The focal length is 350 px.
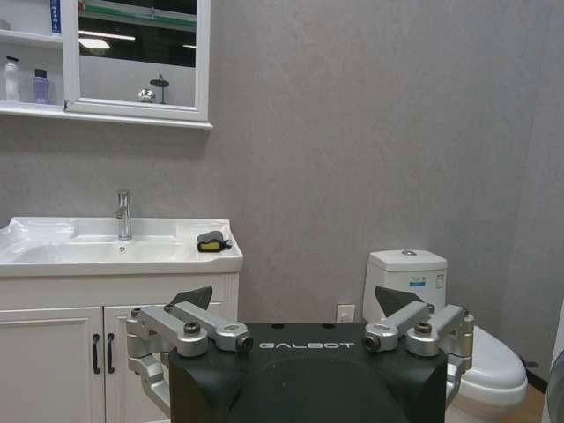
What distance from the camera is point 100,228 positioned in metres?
1.315

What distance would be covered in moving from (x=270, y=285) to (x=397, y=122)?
3.101 feet

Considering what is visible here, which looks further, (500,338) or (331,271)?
(500,338)

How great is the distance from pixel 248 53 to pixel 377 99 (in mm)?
604

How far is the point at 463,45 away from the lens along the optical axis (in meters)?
1.574

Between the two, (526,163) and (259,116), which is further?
(526,163)

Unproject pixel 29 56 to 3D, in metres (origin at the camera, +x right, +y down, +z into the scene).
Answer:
(-0.866, -0.555, 1.191)

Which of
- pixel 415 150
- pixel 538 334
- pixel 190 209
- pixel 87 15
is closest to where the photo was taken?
pixel 87 15

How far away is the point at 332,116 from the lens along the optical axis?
4.884ft

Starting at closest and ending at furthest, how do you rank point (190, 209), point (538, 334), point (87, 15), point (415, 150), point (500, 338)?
point (87, 15)
point (190, 209)
point (415, 150)
point (538, 334)
point (500, 338)

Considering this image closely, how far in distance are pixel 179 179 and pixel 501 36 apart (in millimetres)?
1649

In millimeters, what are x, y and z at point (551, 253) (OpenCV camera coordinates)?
(1366, 192, 1676)

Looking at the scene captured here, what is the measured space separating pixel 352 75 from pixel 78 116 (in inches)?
42.72

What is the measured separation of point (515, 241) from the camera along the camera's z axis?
1826 millimetres

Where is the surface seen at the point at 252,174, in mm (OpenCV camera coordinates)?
(-101, -168, 1449)

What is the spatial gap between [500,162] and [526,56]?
525 mm

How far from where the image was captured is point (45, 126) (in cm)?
123.7

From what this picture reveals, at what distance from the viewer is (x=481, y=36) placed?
1.587 metres

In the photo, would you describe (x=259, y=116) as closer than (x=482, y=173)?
Yes

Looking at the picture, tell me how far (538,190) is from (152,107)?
1867 mm

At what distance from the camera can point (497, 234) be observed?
1.801 metres

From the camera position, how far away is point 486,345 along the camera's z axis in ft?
4.178

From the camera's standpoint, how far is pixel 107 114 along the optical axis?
3.886 ft
